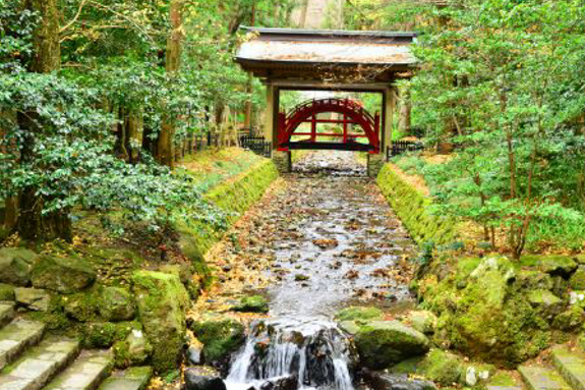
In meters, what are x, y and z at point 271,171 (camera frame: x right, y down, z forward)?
(-0.79, -0.88, 20.72)

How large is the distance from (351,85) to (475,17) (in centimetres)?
1378

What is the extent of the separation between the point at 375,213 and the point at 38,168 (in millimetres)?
10389

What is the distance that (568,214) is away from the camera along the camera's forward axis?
6009mm

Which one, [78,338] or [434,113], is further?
[434,113]

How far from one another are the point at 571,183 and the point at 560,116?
8.24 feet

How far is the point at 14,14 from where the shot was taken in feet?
20.6

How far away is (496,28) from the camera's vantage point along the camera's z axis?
6910 mm

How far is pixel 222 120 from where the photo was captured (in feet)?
75.5

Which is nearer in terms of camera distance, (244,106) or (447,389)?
(447,389)

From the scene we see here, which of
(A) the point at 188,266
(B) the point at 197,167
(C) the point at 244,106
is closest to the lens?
(A) the point at 188,266

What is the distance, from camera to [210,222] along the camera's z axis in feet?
23.2

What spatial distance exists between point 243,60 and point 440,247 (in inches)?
517

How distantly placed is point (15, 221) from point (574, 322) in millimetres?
6671

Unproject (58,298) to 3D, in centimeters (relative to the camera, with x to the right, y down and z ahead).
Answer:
(-254, 113, 618)

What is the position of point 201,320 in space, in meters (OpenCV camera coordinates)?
(-1.13, 1.57, 7.02)

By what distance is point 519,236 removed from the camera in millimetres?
6904

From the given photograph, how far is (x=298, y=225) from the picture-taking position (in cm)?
1347

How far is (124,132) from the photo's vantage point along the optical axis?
11.0 m

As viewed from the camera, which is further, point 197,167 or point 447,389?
point 197,167

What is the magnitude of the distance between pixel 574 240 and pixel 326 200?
10597 millimetres

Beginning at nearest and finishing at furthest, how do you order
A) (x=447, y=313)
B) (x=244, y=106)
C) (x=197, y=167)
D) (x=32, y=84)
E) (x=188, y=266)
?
1. (x=32, y=84)
2. (x=447, y=313)
3. (x=188, y=266)
4. (x=197, y=167)
5. (x=244, y=106)

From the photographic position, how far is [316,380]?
6478mm
